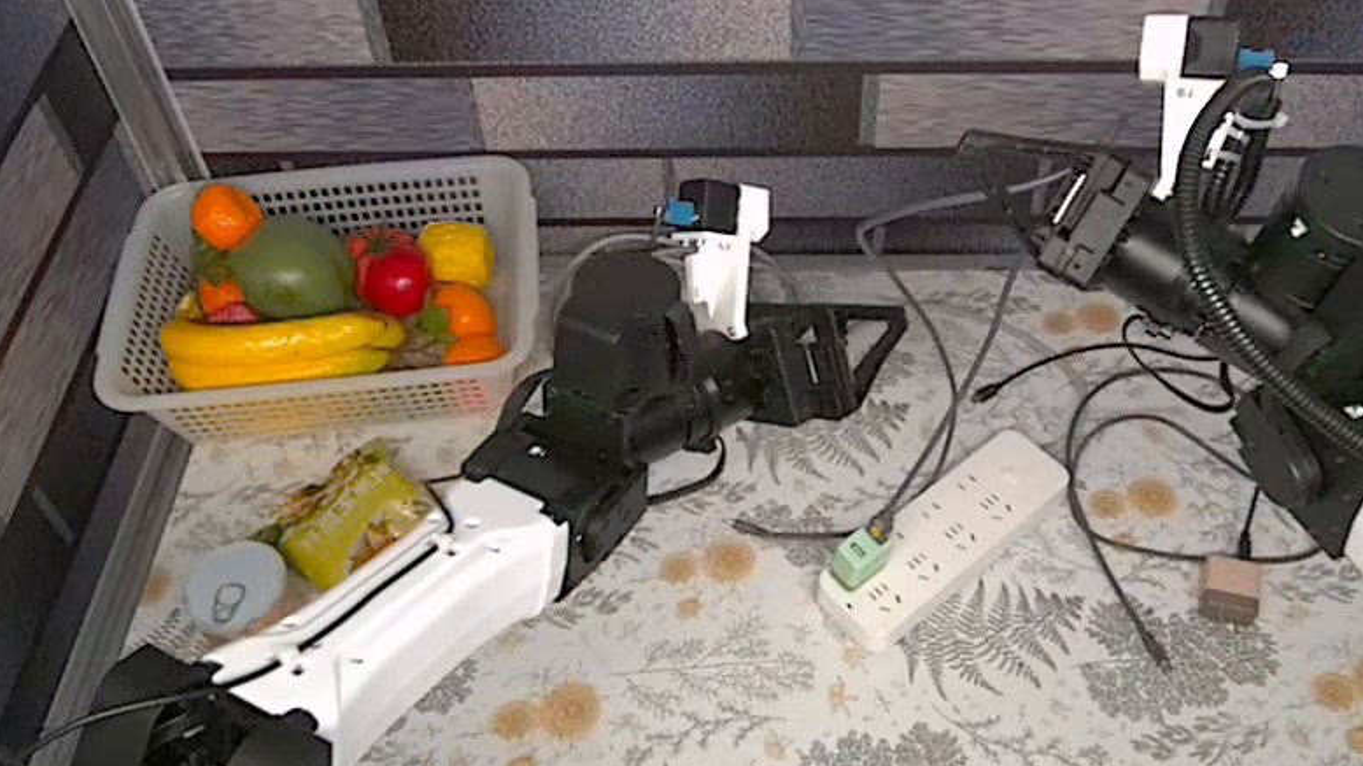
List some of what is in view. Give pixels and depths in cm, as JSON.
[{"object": "green charger plug", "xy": [855, 560], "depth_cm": 94.1}, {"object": "yellow plastic banana", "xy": [204, 349], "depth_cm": 103.8}, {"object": "white power strip", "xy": [1015, 475], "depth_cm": 105.5}, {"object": "orange plastic tangerine", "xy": [225, 216], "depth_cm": 110.9}, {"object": "pink charger plug", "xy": [1230, 586], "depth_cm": 98.7}, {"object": "pull-tab food can", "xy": [233, 588], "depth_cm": 94.0}]
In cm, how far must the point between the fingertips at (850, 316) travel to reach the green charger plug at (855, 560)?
21.3
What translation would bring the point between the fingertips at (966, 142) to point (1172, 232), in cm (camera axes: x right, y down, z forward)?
9.2, 5.4, -5.6
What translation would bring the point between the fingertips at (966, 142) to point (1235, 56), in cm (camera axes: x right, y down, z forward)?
12.1, -3.0, -5.9
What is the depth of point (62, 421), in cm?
100.6
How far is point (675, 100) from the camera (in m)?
1.134
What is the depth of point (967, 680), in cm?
96.2
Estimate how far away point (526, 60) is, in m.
1.109
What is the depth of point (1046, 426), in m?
1.113
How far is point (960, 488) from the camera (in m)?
1.038
